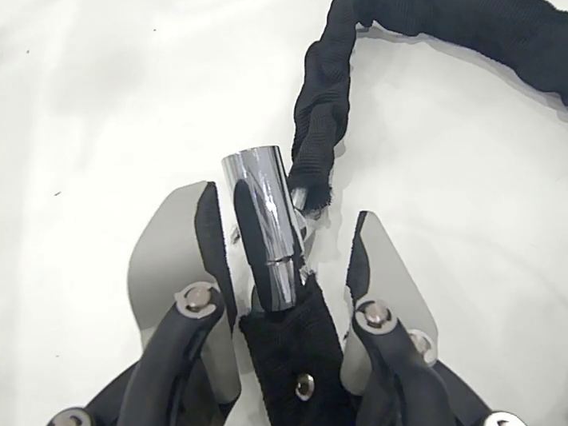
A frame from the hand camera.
The real-world length of the silver cylinder comes to approximately 4.6 cm.
The true width of the silver cylinder is 1.8 cm.
Seen from the camera, the silver cylinder lies at a depth of 11.1 cm.
